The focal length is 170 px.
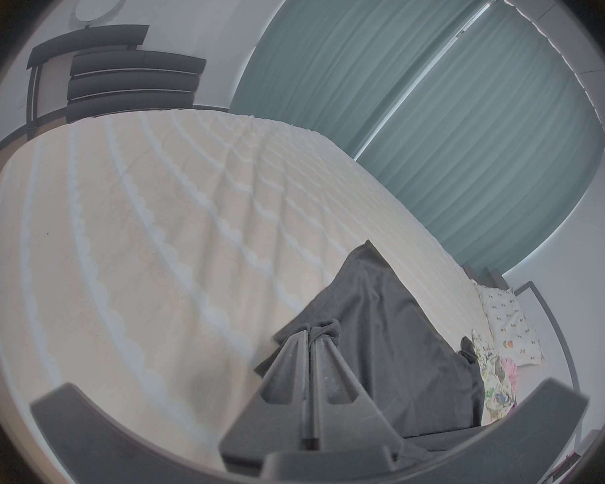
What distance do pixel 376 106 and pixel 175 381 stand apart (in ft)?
5.448

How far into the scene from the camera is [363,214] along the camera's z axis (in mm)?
478

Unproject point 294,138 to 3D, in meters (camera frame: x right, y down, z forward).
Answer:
(-0.035, -0.428, 0.656)

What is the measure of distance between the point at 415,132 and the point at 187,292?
1.589 m

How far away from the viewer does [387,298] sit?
0.270m

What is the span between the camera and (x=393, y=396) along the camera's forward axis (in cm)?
15.3

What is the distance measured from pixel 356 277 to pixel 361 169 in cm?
92.2

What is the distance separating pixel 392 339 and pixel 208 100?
2322 millimetres

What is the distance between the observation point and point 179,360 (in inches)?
3.95

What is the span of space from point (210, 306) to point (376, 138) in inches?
60.61

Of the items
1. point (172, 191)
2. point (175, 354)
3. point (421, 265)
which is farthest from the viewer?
point (421, 265)

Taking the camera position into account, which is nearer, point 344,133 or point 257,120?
point 257,120

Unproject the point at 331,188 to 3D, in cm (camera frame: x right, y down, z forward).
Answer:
(8.2, -15.1, 47.6)

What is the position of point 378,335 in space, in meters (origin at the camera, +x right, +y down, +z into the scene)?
(0.106, 0.131, 0.211)

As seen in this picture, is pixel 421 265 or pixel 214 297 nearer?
pixel 214 297

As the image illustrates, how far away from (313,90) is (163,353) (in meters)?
1.851

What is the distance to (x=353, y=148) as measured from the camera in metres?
1.307

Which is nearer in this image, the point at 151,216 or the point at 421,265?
the point at 151,216

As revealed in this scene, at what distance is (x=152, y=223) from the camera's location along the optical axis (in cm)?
15.6

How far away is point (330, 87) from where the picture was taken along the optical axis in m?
1.171

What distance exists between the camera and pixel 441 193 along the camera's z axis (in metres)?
1.129

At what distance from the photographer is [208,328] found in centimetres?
12.9

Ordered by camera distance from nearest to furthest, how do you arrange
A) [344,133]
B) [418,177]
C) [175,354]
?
[175,354] < [418,177] < [344,133]
